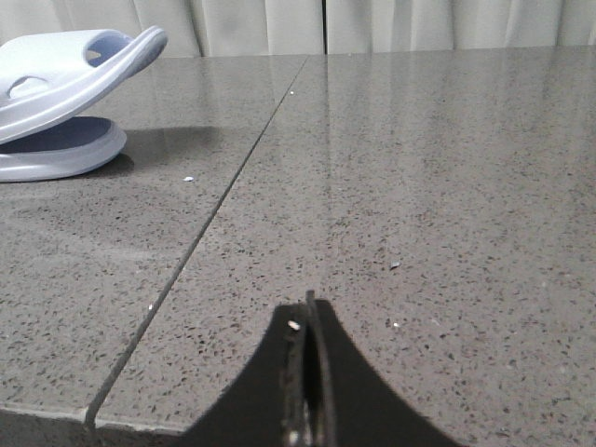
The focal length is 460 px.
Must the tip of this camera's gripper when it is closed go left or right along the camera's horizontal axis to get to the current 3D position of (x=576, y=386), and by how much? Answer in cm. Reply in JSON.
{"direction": "right", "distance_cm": 10.3}

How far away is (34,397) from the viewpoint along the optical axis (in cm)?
18.6

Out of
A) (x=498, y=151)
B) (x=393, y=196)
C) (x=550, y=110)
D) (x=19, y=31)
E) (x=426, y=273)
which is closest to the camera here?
(x=426, y=273)

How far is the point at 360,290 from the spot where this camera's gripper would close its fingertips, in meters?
0.117

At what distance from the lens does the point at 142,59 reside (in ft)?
1.116

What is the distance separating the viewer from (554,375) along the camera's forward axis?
0.179 m

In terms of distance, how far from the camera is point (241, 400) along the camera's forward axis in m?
0.073

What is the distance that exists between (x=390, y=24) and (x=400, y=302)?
0.568 m

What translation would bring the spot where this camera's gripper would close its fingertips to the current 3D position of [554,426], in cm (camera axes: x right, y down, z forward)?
(8.8, 4.3, 4.5)

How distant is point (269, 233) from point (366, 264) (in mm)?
65

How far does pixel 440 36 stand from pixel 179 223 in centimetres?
54.3

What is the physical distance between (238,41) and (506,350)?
2.146 ft

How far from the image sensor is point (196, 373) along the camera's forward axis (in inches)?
7.52

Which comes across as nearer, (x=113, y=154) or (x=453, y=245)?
(x=453, y=245)

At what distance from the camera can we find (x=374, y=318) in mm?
212

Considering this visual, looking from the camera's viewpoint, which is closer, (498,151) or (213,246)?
(213,246)

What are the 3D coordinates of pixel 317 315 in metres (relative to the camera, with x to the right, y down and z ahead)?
(0.005, 0.023, 0.103)

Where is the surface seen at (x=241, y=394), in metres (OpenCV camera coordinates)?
(-0.009, 0.029, 0.075)

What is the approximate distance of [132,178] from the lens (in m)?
0.362

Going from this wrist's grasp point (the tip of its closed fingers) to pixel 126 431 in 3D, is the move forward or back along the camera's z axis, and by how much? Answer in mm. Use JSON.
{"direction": "forward", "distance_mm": 57}

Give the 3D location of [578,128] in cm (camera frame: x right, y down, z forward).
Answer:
(23.9, -7.2, 39.1)

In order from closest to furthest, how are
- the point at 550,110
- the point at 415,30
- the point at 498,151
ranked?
1. the point at 498,151
2. the point at 550,110
3. the point at 415,30

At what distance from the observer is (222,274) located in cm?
24.8

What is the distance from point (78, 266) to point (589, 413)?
0.823ft

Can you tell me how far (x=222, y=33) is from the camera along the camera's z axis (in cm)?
72.4

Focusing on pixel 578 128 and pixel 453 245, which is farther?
pixel 578 128

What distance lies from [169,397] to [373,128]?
30.7 cm
